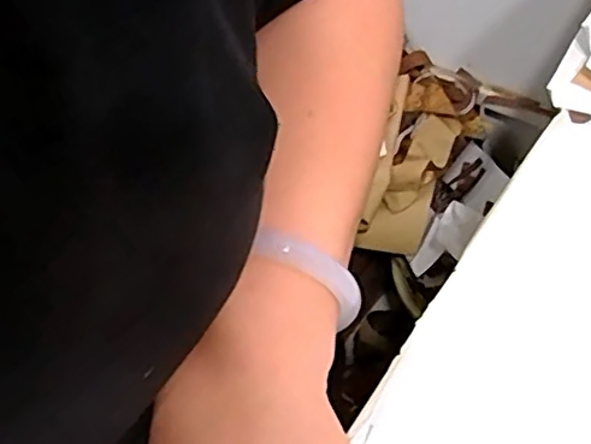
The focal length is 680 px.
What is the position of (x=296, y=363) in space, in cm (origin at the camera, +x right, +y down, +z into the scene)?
(0.1, 5.6, 27.1)

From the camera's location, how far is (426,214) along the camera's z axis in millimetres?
832

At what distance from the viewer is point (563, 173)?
1.270 feet

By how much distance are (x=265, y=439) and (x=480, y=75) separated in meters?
0.729

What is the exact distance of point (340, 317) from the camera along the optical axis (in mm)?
305

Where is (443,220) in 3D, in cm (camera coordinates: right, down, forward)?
(18.3, -0.2, 82.9)

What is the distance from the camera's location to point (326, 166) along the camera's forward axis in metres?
0.321

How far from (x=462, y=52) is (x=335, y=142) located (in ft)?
2.084

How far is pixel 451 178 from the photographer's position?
90.3 centimetres

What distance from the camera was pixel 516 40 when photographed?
0.815 m

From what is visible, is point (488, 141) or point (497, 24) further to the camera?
point (488, 141)

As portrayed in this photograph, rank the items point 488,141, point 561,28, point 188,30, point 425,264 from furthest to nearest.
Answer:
point 488,141
point 425,264
point 561,28
point 188,30

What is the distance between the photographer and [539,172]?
1.283ft

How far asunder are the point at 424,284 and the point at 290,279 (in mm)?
620

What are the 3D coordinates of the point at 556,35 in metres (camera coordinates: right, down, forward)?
(0.296, -0.212, 0.743)

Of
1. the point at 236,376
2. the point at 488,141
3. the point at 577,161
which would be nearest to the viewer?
the point at 236,376

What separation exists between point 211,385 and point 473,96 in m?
0.714

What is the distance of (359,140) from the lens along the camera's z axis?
339 millimetres

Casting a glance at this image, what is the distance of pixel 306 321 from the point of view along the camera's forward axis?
27.9 centimetres

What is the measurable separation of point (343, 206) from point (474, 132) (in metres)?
0.601

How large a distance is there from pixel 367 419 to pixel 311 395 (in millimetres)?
53

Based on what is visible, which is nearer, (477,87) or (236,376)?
(236,376)

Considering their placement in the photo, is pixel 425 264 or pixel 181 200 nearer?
pixel 181 200
